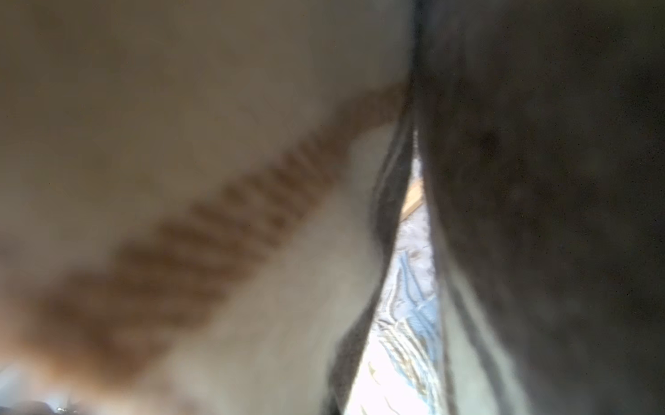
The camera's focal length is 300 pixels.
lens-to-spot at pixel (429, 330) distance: 304 mm.
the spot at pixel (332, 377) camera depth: 82 mm.
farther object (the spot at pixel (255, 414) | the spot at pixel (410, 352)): The spot at pixel (410, 352).
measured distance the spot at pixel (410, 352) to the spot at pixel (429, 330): 28 mm.
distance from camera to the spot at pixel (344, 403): 87 mm.
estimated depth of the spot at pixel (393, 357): 303 mm.
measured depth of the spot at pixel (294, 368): 71 mm.
